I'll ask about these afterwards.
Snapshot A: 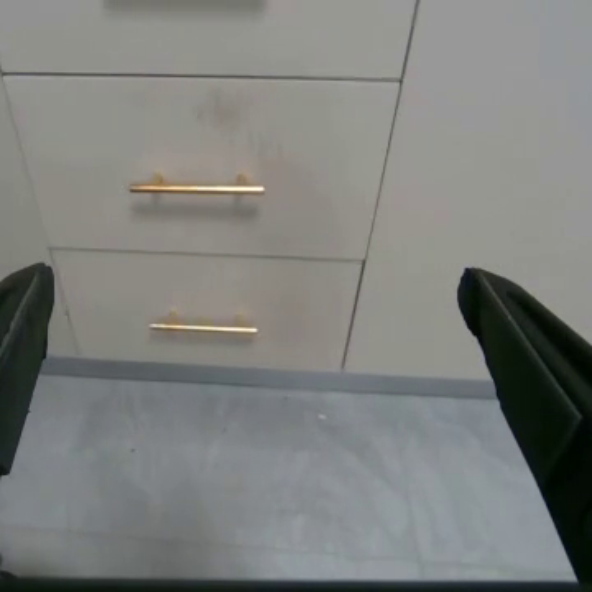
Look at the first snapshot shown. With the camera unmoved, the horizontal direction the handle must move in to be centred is right.
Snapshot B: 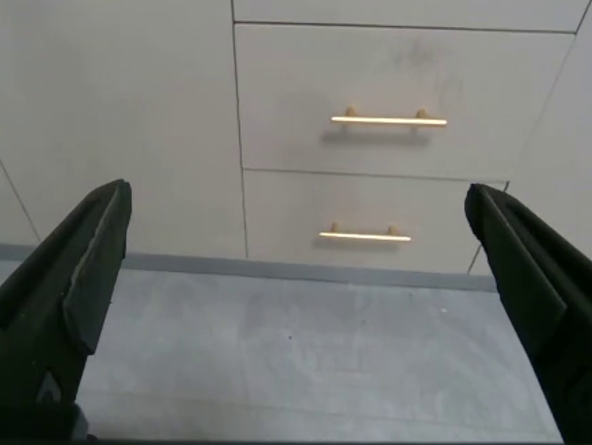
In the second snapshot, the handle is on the right.
